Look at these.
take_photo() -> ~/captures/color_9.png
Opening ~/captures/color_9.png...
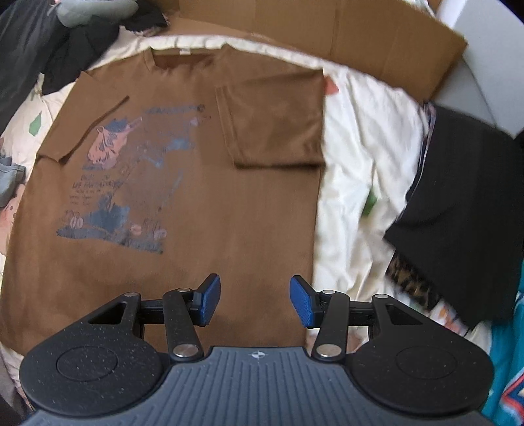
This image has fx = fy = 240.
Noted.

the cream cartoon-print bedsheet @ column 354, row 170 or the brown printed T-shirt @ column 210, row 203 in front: the brown printed T-shirt
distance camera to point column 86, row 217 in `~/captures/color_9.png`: 19.9 centimeters
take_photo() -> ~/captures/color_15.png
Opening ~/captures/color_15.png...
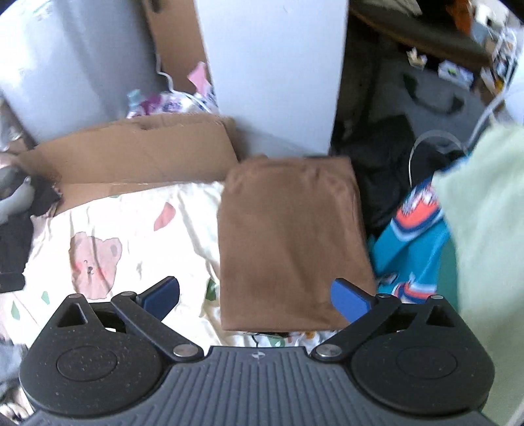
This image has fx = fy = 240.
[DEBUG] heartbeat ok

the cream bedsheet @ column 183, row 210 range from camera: 58.3 centimeters
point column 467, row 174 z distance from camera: 18.7 centimeters
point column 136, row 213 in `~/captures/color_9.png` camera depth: 21.5 centimeters
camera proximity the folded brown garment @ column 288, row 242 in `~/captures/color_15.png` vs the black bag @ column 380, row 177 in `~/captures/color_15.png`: the folded brown garment
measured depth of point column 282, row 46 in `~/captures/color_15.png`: 34.0 centimeters
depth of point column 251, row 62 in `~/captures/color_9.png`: 32.8 centimeters
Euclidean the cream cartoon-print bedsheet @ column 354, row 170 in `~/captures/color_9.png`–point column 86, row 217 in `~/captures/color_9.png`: 32.3 centimeters
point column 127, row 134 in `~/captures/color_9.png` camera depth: 23.9 centimeters
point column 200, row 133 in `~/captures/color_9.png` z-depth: 26.2 centimeters
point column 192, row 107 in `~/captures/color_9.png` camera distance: 27.2 centimeters
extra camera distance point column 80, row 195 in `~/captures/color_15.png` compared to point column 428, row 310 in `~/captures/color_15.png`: 61.8 centimeters
